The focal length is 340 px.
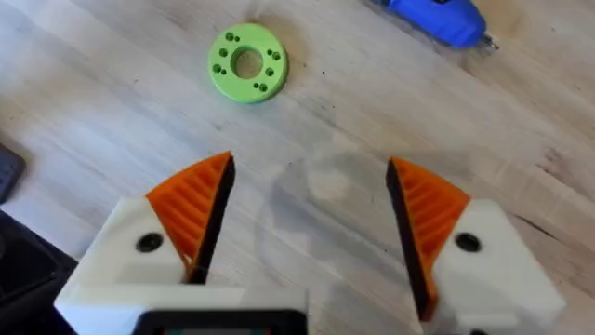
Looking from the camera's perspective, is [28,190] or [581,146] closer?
[581,146]

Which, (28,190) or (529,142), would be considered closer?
(529,142)

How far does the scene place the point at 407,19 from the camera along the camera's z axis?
39.3 cm

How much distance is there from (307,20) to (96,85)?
0.878ft

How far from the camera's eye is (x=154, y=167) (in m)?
0.415

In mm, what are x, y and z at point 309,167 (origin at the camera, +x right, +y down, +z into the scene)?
(9, 6, 404)

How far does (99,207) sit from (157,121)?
131mm

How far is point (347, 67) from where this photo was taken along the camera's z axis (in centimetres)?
39.8

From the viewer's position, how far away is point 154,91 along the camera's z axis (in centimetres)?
41.1

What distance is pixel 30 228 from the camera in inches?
16.83

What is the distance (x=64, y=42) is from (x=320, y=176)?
35.2cm

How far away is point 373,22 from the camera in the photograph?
395 millimetres

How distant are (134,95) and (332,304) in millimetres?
348

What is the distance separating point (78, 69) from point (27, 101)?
0.077 m

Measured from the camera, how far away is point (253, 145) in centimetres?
40.7

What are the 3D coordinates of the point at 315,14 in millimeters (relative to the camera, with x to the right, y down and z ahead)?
(16, -174, 398)

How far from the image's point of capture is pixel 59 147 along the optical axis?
1.381 feet

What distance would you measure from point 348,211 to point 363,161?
0.062 metres

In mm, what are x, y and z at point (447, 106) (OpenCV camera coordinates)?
(169, -65, 394)

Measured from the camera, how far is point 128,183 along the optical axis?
41.8cm
